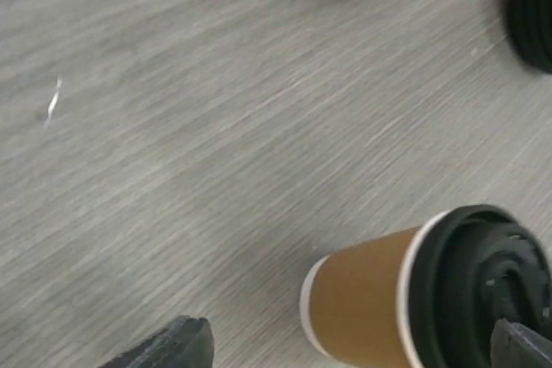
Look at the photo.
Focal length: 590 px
Where should a robot be, left or right of the cup, to push it away from the side edge of the picture it's nearest?
(1) left
(2) right
=> 2
If the gripper must move away from the black lid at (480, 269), should it shift left or right in this view?
(1) right
(2) left
=> 2
For the black lid to stay on its side of the gripper but get farther away, must it move right or left in the camera's view?
(1) right
(2) left
=> 1
To set a cup down as far from the cup as possible, which side of the image should it go on, left or right?
(1) right
(2) left
=> 2
